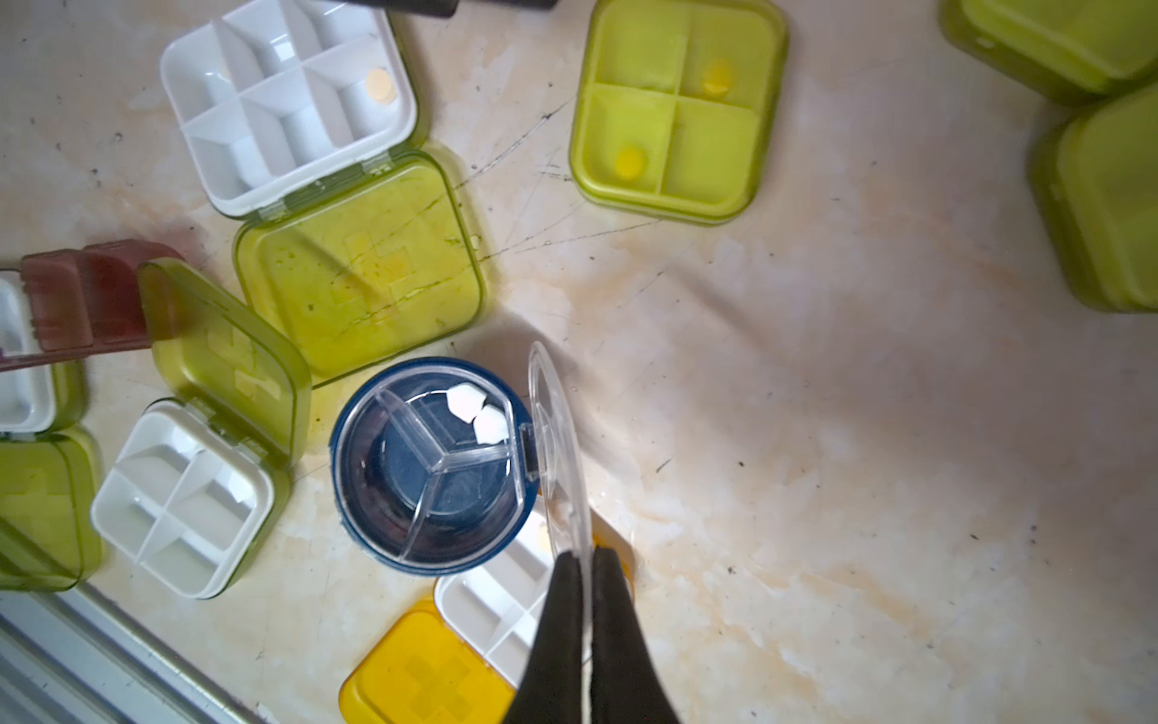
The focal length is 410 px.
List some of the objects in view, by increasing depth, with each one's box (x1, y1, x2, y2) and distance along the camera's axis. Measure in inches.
1. yellow pill: [701, 59, 735, 98], 5.6 in
2. yellow pill: [615, 146, 647, 181], 5.8 in
3. white pill: [446, 383, 487, 423], 6.0 in
4. white pill: [473, 405, 509, 445], 6.1 in
5. white pill: [365, 68, 397, 105], 6.3 in
6. white pill: [226, 471, 256, 508], 6.8 in

